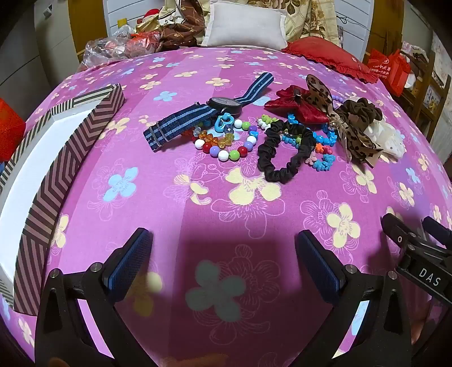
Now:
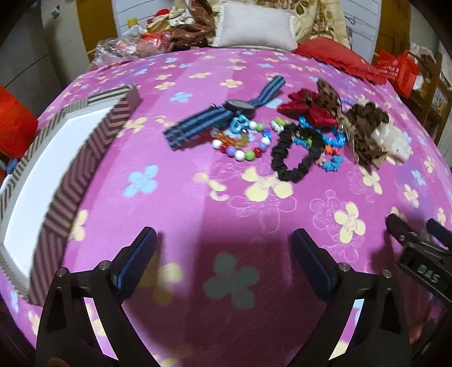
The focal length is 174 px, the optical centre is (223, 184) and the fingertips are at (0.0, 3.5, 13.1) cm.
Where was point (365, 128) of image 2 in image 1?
[357, 125]
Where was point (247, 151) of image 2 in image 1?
[231, 151]
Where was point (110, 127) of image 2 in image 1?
[92, 128]
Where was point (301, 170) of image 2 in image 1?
[290, 170]
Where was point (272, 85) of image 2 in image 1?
[259, 82]
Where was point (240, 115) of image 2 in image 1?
[225, 113]
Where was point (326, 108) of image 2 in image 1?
[317, 105]
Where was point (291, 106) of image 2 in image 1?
[279, 103]
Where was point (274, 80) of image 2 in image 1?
[262, 77]
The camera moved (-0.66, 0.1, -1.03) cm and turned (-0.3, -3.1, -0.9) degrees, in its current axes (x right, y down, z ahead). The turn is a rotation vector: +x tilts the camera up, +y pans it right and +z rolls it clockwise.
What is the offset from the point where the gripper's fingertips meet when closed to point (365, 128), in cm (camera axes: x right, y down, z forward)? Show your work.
Match in image 1: (357, 125)
Lens distortion: too large to triangulate
Estimated depth ≈ 16.0 cm
Right of the camera ≈ 18.2 cm
Down from the camera ≈ -7.2 cm
From the fingertips = (right, down, depth) - fingertips = (18.2, -7.2, 16.0) - (0.0, 3.5, 13.1) = (18.2, -10.7, 2.9) cm
Between the fingers? no
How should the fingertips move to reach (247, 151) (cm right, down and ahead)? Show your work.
Match in image 1: (231, 151)
Lens distortion: small
Corrected for the turn = (231, 151) rotated by (0.3, 3.1, 0.9) degrees = (241, 150)
Parallax in x = 241 - 247 = -6 px, too small to triangulate
Estimated depth ≈ 16.1 cm
Right of the camera = (x - centre x) * depth / focal length = (247 - 223) * 16.1 / 174 = 2.2 cm
Down from the camera = (y - centre y) * depth / focal length = (151 - 184) * 16.1 / 174 = -3.1 cm
From the fingertips = (right, down, depth) - fingertips = (2.2, -3.1, 16.1) - (0.0, 3.5, 13.1) = (2.2, -6.6, 3.0) cm
Between the fingers? no
